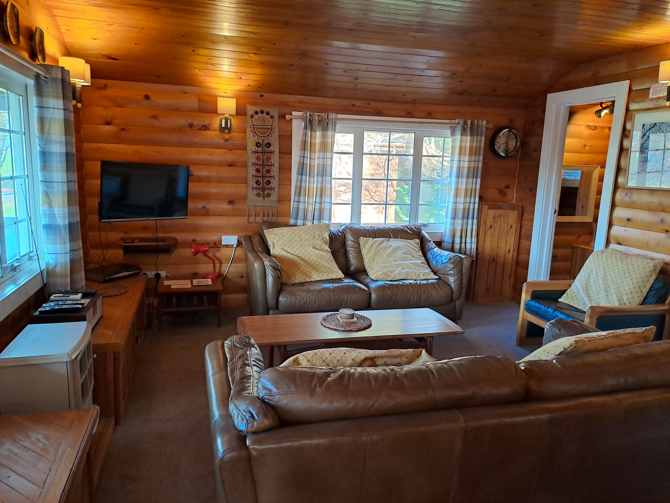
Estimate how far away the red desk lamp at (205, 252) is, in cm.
439.9
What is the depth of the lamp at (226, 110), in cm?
416.0
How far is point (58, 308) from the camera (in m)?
2.682
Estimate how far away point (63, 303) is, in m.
2.851
